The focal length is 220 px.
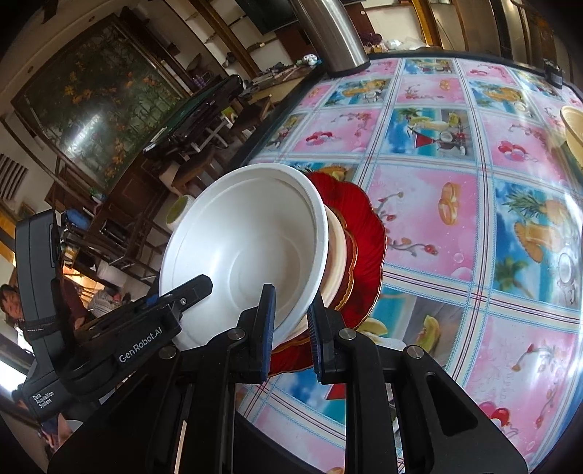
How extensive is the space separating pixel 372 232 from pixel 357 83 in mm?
415

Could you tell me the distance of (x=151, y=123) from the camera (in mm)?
2320

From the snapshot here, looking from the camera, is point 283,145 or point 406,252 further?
point 283,145

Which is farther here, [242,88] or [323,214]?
[242,88]

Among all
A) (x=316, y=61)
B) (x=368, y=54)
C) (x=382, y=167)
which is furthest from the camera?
(x=316, y=61)

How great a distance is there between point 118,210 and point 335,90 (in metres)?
2.75

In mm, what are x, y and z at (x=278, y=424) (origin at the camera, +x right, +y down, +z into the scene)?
(-9, 167, 150)

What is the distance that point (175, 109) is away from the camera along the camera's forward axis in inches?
99.38

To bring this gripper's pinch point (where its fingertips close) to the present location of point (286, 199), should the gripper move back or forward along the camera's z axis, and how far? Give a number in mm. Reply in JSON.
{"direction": "forward", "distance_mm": 44}

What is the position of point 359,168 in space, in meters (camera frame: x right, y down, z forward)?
(0.087, -0.087, 0.262)

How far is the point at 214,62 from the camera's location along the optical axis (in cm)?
231.9

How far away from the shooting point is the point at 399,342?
0.15 metres

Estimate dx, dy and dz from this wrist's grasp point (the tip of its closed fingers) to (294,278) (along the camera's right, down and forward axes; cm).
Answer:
(0.3, -0.6, 4.1)

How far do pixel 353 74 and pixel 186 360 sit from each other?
0.61m

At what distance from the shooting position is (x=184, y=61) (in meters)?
2.32

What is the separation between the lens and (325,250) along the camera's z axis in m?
0.11

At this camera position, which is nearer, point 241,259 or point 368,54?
point 241,259

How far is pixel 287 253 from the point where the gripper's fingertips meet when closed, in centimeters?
5.9

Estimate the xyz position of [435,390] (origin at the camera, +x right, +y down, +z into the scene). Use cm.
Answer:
(4.9, 5.1, 5.0)

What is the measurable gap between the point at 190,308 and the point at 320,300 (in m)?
0.11

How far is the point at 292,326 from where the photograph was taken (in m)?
0.10

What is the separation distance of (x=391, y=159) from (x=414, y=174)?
0.04m

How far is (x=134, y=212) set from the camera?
2.31m

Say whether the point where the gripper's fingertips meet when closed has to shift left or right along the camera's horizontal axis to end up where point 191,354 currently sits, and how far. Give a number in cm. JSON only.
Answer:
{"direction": "left", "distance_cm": 3.8}

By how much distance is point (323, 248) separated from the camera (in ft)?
0.37

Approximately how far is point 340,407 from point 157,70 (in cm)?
368.8

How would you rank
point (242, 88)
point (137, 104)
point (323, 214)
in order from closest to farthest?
1. point (323, 214)
2. point (242, 88)
3. point (137, 104)
